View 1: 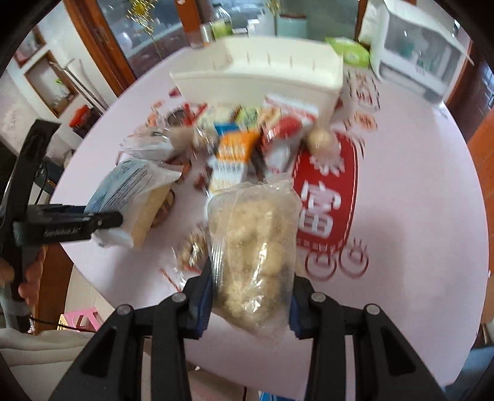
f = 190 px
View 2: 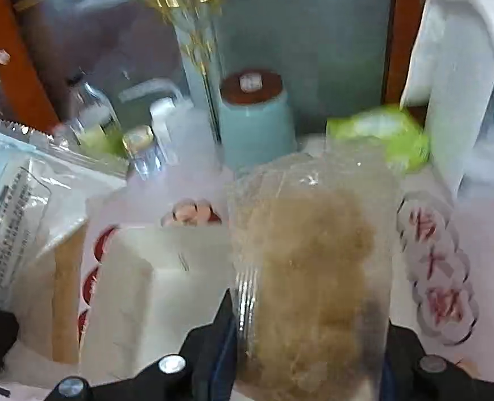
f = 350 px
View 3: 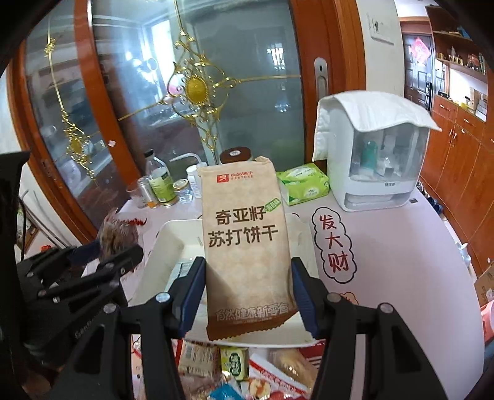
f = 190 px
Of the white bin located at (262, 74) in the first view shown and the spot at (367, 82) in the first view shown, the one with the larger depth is the spot at (367, 82) in the first view shown.
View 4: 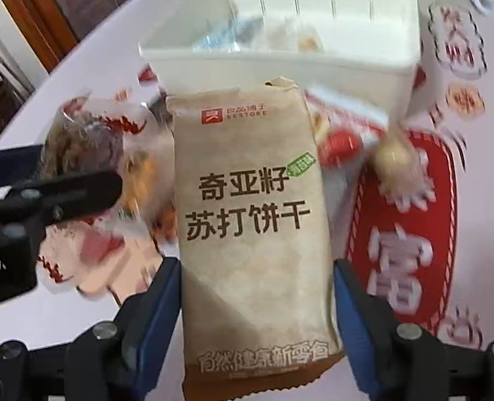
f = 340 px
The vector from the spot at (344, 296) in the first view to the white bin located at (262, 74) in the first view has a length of 0.32 m.
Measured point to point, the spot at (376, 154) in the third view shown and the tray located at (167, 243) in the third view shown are 0.54 m apart.
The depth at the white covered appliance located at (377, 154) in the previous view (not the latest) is 0.36 m.
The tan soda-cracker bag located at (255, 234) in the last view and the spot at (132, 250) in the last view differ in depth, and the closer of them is the tan soda-cracker bag located at (255, 234) in the last view.
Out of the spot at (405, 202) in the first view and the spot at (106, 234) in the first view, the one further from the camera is the spot at (405, 202) in the first view.
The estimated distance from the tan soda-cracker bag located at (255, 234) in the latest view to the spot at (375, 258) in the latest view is 0.18 m.
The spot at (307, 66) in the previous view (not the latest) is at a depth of 0.37 m.
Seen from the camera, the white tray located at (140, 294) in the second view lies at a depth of 0.41 m.
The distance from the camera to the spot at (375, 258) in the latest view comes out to 0.26 m.
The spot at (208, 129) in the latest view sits 0.13 m from the camera.
